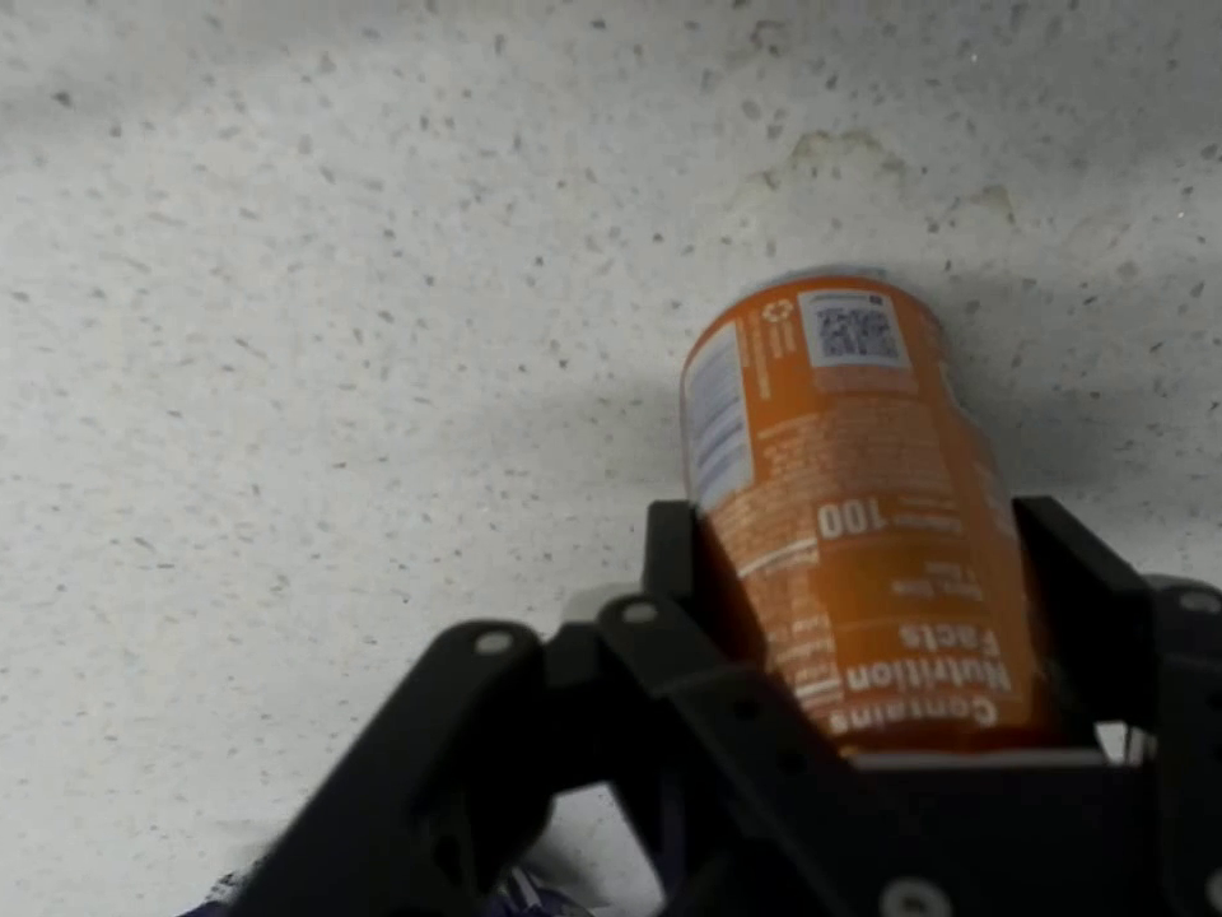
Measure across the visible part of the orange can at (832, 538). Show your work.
True size ≈ 4.6 cm
Edge pixels: (719, 575), (999, 486)
Apparent size = √((999 - 719)² + (575 - 486)²) = 294 px
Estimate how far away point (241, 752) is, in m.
0.28
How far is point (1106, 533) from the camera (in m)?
0.23
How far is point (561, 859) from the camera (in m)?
0.34
